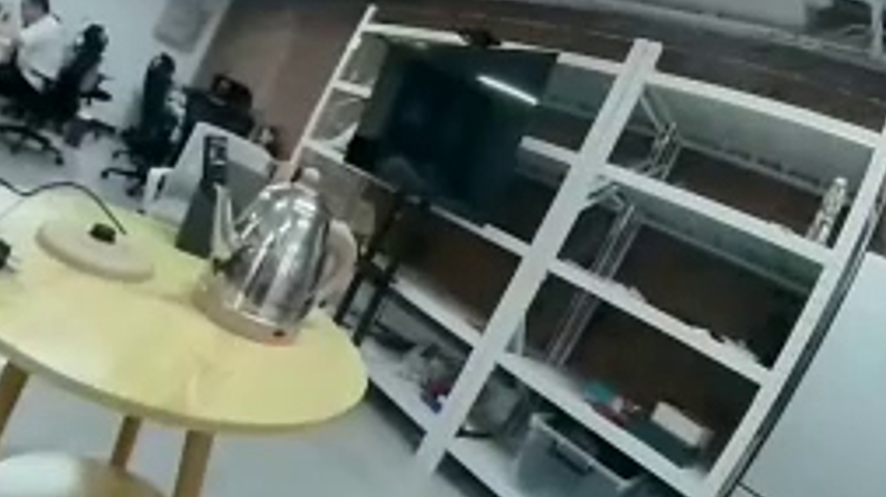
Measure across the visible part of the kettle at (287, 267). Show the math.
Real size: about 14.6 cm
Edge pixels: (238, 222), (320, 298)
Size in pixels = sqrt((320 - 238)^2 + (298 - 222)^2) = 112 px
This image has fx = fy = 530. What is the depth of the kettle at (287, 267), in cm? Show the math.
Depth = focal length * real size / size in pixels = 530 * 14.6 / 112 = 69.1 cm
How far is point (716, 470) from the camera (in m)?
1.50
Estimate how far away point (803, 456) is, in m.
1.39
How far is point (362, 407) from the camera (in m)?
2.45
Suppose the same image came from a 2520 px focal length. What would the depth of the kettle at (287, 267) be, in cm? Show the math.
Depth = focal length * real size / size in pixels = 2520 * 14.6 / 112 = 328.5 cm
